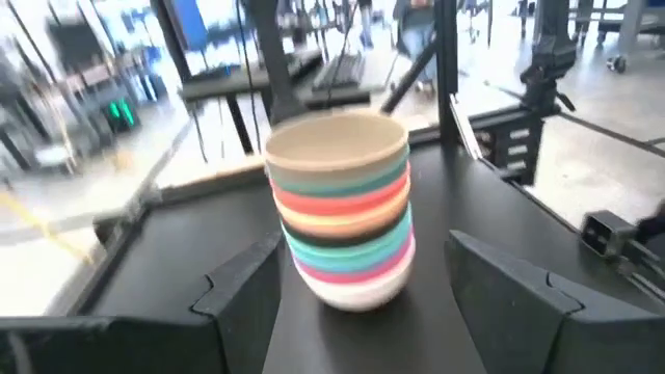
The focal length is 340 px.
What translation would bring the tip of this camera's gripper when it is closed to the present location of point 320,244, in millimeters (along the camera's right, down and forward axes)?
(-25, 35, 224)

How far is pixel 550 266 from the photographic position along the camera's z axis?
42.4 centimetres

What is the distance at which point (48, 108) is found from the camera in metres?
4.214

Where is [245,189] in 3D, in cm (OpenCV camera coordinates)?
(-20.2, -0.2, 75.9)

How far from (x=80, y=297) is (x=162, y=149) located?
3.824 metres

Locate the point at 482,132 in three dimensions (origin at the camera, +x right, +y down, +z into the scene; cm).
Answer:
(35.6, -14.0, 80.9)

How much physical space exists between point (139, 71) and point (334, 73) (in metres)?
5.617

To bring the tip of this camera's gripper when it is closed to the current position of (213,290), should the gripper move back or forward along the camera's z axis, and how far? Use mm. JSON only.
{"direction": "back", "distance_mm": 43}

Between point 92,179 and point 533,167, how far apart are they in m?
4.073

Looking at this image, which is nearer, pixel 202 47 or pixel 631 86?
pixel 202 47

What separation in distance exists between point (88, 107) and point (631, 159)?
5995 millimetres

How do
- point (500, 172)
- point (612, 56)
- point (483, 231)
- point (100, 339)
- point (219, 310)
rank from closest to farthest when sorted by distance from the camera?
point (100, 339)
point (219, 310)
point (483, 231)
point (500, 172)
point (612, 56)

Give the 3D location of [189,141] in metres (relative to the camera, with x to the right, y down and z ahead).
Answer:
(-1.721, -0.575, 3.958)

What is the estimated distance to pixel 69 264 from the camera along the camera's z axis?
2.212 metres

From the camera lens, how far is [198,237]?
0.630m

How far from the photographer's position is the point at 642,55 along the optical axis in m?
3.756

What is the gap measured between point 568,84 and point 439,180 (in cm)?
373.0

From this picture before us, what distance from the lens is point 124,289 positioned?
54.5cm

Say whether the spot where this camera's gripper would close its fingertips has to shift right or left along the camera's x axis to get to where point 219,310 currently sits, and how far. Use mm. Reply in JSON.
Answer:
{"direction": "left", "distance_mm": 31}

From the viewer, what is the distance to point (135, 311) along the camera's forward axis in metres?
0.496

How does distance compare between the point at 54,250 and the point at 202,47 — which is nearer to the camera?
the point at 202,47

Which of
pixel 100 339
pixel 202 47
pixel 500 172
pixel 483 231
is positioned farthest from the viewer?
pixel 202 47

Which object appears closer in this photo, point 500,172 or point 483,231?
point 483,231

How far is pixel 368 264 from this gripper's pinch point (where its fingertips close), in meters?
0.244

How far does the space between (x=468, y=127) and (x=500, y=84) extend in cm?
344.4

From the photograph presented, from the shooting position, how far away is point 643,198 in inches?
72.06

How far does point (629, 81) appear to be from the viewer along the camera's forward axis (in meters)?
3.232
